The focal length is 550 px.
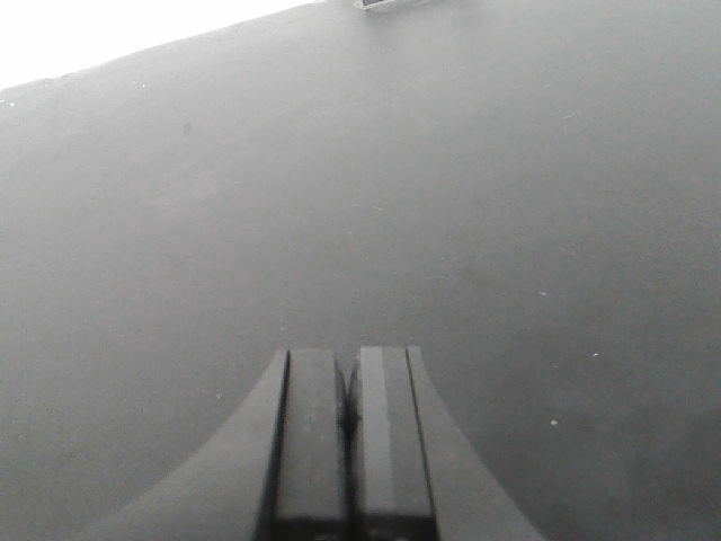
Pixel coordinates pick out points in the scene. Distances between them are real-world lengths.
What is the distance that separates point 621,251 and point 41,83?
2.519 feet

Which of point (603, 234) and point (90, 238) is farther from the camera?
point (90, 238)

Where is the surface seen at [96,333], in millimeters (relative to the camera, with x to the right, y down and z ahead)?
(-145, 51, 324)

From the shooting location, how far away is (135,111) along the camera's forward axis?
0.607 meters

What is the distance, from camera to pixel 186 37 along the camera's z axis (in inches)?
31.08

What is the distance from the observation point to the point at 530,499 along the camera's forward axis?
0.197 meters

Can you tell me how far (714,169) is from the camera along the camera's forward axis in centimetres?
31.2

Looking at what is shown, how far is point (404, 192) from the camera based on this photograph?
14.43 inches

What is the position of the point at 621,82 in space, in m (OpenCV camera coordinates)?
(0.205, -0.121, 0.416)

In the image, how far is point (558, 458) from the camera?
206 millimetres

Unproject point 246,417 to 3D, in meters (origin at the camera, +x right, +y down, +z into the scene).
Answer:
(-0.016, 0.028, 0.091)

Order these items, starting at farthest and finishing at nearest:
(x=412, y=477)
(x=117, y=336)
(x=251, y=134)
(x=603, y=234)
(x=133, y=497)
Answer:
(x=251, y=134) > (x=117, y=336) > (x=603, y=234) > (x=133, y=497) > (x=412, y=477)

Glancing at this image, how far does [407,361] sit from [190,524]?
5.2 cm

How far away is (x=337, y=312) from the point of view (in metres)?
0.293

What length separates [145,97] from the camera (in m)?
0.633

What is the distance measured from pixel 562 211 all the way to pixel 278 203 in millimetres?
187

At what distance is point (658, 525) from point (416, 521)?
0.505 ft

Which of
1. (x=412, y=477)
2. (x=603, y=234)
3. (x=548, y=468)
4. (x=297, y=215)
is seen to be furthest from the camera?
(x=297, y=215)

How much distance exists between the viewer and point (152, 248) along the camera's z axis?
1.254 feet

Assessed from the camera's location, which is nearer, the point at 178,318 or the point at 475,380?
the point at 475,380

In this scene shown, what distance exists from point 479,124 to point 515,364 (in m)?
0.224

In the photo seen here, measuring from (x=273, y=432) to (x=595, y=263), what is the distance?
9.28 inches

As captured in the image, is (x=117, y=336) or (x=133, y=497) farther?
(x=117, y=336)
